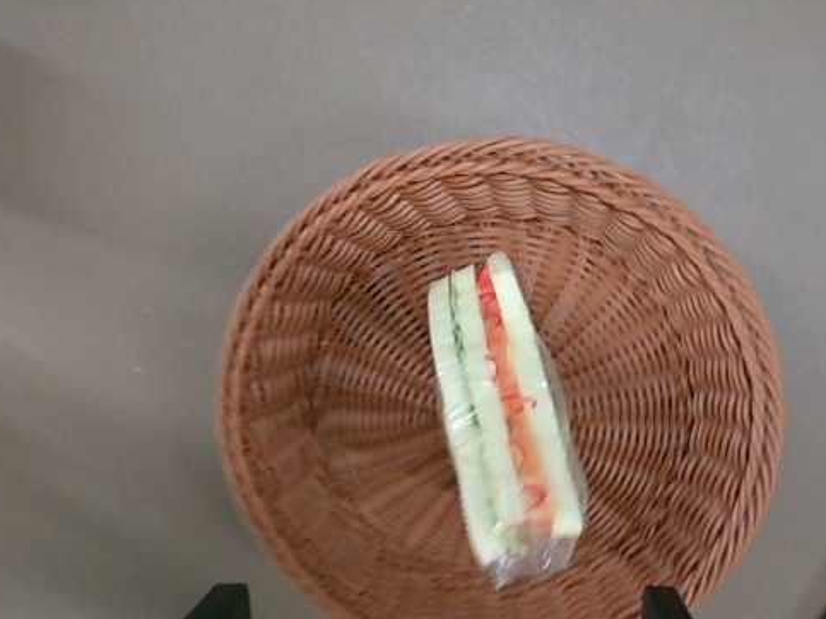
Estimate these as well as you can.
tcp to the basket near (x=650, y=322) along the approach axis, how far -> Around 0.214 m to go.
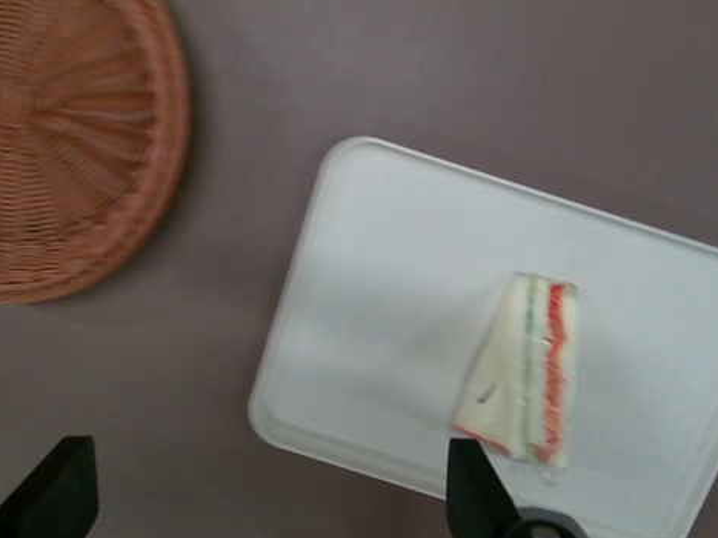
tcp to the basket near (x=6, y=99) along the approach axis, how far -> Around 0.323 m to go.
